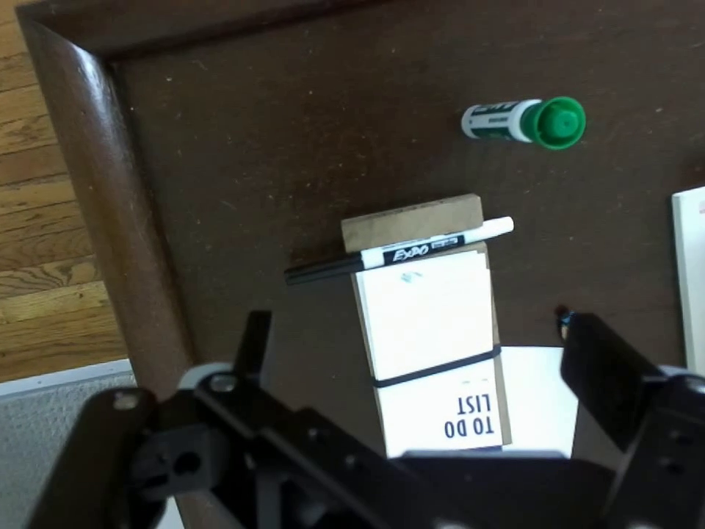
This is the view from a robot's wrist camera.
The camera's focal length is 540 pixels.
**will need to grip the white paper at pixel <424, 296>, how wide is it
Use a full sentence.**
The estimated width of the white paper at pixel <424, 296> is 0.075 m.

